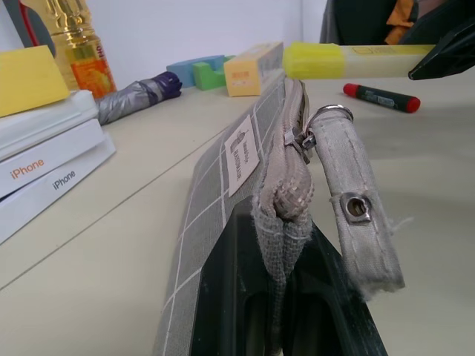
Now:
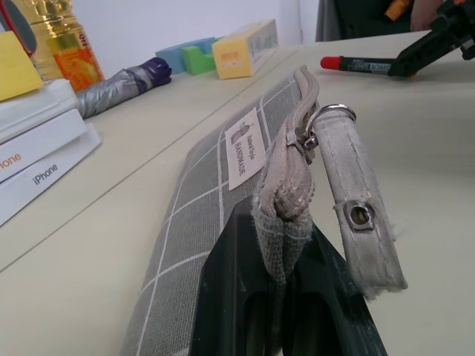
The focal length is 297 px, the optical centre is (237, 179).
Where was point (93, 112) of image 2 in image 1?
[106, 121]
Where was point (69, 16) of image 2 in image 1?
[88, 29]
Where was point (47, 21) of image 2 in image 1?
[67, 32]
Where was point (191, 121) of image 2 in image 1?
[203, 136]
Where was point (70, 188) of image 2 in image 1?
[88, 195]
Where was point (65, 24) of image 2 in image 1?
[84, 36]
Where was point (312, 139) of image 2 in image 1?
on the gripper
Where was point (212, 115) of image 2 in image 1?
[224, 131]
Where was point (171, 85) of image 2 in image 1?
[180, 99]
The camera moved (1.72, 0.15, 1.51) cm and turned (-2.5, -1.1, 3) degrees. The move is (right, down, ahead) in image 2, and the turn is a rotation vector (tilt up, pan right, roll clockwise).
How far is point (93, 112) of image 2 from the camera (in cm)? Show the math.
Match in image 1: (106, 121)
Lens distortion: small
Corrected for the turn = (106, 121) rotated by (2.5, 1.1, -3) degrees = (108, 115)
Shift in x = 108 − 93 = 15 px
Pixels from centre = 108 − 237 = -129 px
Depth = (focal length × move right − pixels from centre × move ahead) ÷ shift = (297 × 1.72 − (-129) × 1.51) ÷ 15 = (510.84 − (-194.79)) ÷ 15 = 705.63 ÷ 15 = 47.0 cm
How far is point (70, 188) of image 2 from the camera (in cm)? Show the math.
Match in image 1: (88, 195)
Lens distortion: small
Corrected for the turn = (88, 195) rotated by (2.5, 1.1, -3) degrees = (96, 189)
Shift in x = 96 − 70 = 26 px
Pixels from centre = 96 − 237 = -141 px
Depth = (focal length × move right − pixels from centre × move ahead) ÷ shift = (297 × 1.72 − (-141) × 1.51) ÷ 26 = (510.84 − (-212.91)) ÷ 26 = 723.75 ÷ 26 = 27.8 cm
